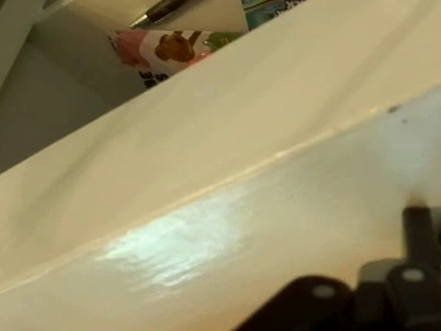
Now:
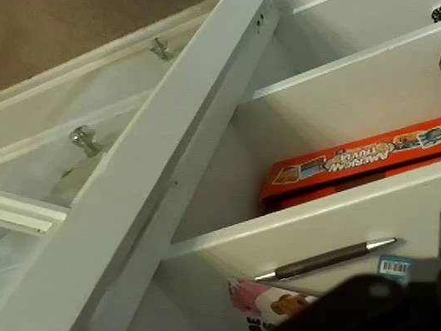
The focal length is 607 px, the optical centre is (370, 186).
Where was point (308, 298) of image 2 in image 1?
[184, 36]
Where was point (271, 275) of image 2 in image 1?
[144, 18]
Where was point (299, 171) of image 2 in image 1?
out of view
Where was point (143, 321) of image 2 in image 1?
[30, 81]
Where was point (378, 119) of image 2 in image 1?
out of view
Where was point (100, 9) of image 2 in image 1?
out of view
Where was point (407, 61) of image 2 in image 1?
out of view
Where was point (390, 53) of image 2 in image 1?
out of view
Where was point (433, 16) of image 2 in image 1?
out of view
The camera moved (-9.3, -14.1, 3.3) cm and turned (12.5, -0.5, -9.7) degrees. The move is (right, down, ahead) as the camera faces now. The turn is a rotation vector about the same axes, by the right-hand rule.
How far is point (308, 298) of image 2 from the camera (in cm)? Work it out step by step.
Same point in image 1: (184, 36)
Lens distortion: small
Without the rotation = (184, 36) rotated by (-12.5, 0.5, 9.7) degrees = (212, 144)
Parallax in y = 144 - 298 = -154 px
Pixels from centre = 144 - 186 = -42 px
Depth = (focal length * move down - pixels from centre * move ahead) / parallax = (607 * (-14.1) - (-42) * 3.3) / (-154) = (-8558.7 - (-138.6)) / (-154) = -8420.1 / (-154) = 54.7 cm
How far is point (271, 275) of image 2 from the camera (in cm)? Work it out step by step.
Same point in image 1: (144, 18)
Lens distortion: small
Without the rotation = (144, 18) rotated by (-12.5, 0.5, 9.7) degrees = (178, 121)
Parallax in y = 121 - 275 = -154 px
Pixels from centre = 121 - 186 = -65 px
Depth = (focal length * move down - pixels from centre * move ahead) / parallax = (607 * (-14.1) - (-65) * 3.3) / (-154) = (-8558.7 - (-214.5)) / (-154) = -8344.2 / (-154) = 54.2 cm
